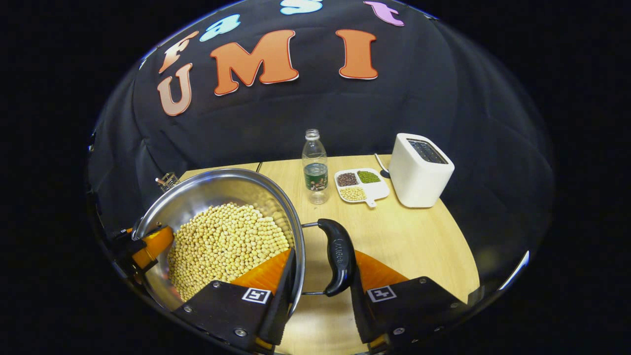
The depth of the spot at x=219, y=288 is 6.4 cm.
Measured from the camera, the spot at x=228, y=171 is 19.6 cm away.
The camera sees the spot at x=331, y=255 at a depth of 11.7 cm.
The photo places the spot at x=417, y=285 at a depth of 6.2 cm.
